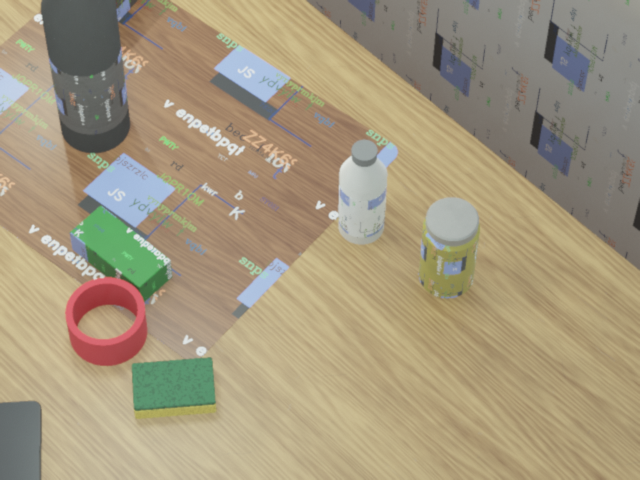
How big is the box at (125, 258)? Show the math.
Real span ≈ 12.5 cm
Edge pixels: (80, 223), (161, 286)
Span in pixels = √((161 − 80)² + (286 − 223)²) = 103 px
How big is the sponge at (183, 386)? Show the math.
Real span ≈ 9.4 cm
Edge pixels: (133, 391), (214, 384)
Span in pixels = √((214 − 133)² + (391 − 384)²) = 81 px
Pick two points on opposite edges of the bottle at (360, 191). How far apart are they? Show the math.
Real span ≈ 5.4 cm
Edge pixels: (339, 191), (385, 192)
Span in pixels = √((385 − 339)² + (192 − 191)²) = 46 px
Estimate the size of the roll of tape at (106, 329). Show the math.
Real span ≈ 10.3 cm
Edge pixels: (100, 278), (111, 365)
Span in pixels = √((111 − 100)² + (365 − 278)²) = 88 px
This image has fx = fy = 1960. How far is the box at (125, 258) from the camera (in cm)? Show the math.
Depth = focal length × real span / span in pixels = 1960 × 12.5 / 103 = 237.9 cm
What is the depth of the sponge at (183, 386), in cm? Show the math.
Depth = focal length × real span / span in pixels = 1960 × 9.4 / 81 = 227.5 cm
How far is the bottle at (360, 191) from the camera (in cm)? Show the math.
Depth = focal length × real span / span in pixels = 1960 × 5.4 / 46 = 230.1 cm
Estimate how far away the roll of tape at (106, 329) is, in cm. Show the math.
Depth = focal length × real span / span in pixels = 1960 × 10.3 / 88 = 229.4 cm
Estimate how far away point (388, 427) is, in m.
2.246
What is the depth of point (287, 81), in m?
2.523
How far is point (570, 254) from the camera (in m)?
2.379
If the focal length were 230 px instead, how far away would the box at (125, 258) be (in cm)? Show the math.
Depth = focal length × real span / span in pixels = 230 × 12.5 / 103 = 27.9 cm
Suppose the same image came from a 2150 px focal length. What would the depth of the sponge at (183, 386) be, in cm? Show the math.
Depth = focal length × real span / span in pixels = 2150 × 9.4 / 81 = 249.5 cm
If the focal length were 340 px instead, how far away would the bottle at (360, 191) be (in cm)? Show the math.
Depth = focal length × real span / span in pixels = 340 × 5.4 / 46 = 39.9 cm
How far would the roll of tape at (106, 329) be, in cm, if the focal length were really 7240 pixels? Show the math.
Depth = focal length × real span / span in pixels = 7240 × 10.3 / 88 = 847.4 cm
